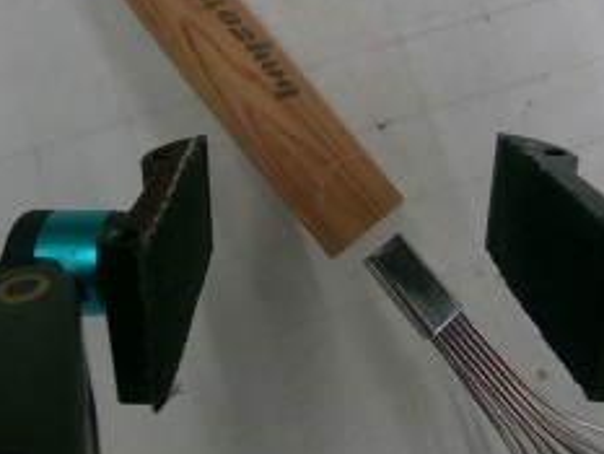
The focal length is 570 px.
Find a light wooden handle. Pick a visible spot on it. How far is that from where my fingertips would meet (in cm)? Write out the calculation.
Where the fingertips would meet: pixel (336, 188), depth: about 11.2 cm
Light wooden handle: pixel (244, 40), depth: about 12.1 cm
Ahead = object depth - fingertip depth = 12.1 - 11.2 = 0.9 cm
Right of the fingertips: about -1.9 cm
Down from the fingertips: about -3.1 cm
Distance = sqrt(ahead^2 + right^2 + down^2) = sqrt(0.9^2 + (-1.9)^2 + (-3.1)^2) = 3.7 cm
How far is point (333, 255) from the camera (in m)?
0.11
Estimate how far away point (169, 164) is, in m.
0.09
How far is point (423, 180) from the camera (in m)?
0.14
